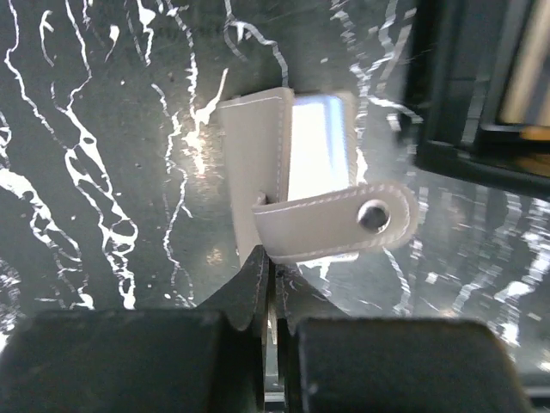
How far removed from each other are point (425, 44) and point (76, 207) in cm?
24.0

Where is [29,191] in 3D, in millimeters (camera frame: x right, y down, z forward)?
(-166, -12, 223)

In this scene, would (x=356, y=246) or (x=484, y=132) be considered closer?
(x=356, y=246)

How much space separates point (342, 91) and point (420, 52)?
47mm

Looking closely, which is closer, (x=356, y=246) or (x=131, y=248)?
(x=356, y=246)

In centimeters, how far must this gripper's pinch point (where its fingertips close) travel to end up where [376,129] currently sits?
10.5

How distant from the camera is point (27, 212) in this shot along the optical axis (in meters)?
0.23

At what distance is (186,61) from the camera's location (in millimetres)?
190

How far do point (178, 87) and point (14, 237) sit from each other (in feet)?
0.54

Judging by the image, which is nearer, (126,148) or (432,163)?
(432,163)

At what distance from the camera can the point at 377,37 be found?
18.2 cm

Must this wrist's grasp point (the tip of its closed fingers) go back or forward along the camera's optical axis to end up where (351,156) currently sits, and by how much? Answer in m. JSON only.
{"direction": "forward", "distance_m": 0.055}

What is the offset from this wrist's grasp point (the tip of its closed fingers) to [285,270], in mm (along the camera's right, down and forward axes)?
(5, 1, -38)

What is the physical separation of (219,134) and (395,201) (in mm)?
134

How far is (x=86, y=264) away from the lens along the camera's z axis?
0.24m

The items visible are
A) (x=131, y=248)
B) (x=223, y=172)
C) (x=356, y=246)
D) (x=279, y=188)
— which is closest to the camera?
(x=356, y=246)

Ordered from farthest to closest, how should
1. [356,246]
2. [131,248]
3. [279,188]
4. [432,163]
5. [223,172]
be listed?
[131,248], [223,172], [432,163], [279,188], [356,246]

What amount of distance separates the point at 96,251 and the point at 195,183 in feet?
0.30

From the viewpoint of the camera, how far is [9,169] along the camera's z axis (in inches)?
8.58

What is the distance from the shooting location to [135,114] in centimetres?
20.2

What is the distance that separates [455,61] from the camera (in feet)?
0.50

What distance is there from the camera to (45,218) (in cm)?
23.0

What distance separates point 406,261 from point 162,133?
0.601ft

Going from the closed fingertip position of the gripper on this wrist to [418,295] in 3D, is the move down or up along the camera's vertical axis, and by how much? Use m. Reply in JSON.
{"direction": "down", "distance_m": 0.043}

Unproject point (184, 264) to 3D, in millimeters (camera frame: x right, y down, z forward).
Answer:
(-66, 39, 240)

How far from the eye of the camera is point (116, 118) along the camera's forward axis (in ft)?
0.67

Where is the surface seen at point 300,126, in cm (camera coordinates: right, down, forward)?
(1.4, -4.7, 18.8)
